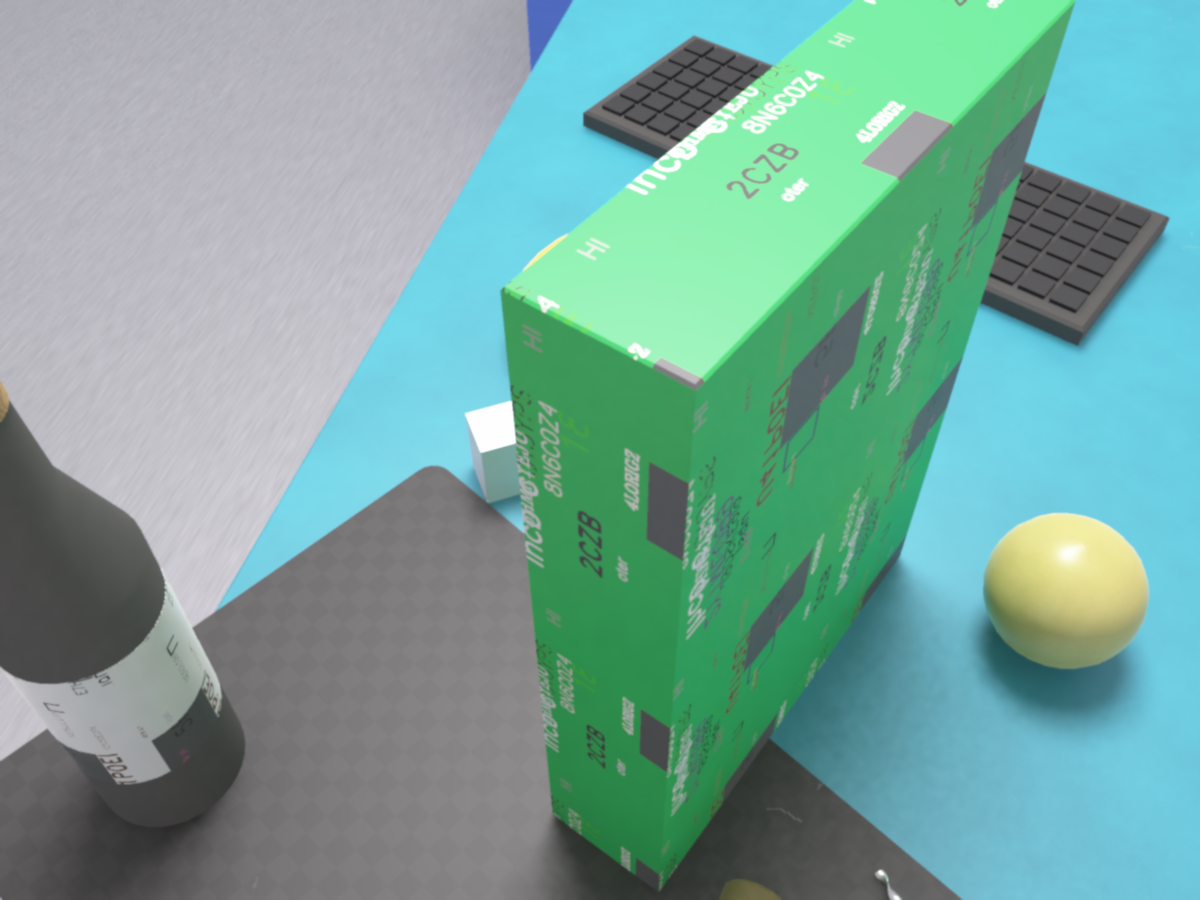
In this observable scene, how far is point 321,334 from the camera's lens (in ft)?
6.116

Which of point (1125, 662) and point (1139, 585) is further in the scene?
point (1125, 662)

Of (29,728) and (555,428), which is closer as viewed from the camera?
(555,428)

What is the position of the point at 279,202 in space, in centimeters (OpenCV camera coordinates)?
(-58.8, -45.4, 209.9)

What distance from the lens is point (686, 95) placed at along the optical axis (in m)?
0.788

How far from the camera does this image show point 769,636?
1.303 ft

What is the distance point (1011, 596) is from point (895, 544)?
6.0 centimetres

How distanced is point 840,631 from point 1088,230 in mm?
332

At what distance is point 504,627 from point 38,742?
0.205m

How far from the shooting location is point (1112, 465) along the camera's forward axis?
0.587m

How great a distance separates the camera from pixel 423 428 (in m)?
0.609

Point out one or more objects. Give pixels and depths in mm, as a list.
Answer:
- box (753, 396): 266 mm

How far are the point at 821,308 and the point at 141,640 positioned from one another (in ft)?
0.842

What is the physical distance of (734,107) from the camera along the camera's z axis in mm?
302

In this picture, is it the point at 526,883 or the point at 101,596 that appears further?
the point at 526,883

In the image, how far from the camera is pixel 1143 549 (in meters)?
0.552

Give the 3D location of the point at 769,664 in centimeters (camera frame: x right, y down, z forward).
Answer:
(6.2, 7.8, 41.9)

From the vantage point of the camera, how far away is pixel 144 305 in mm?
1916
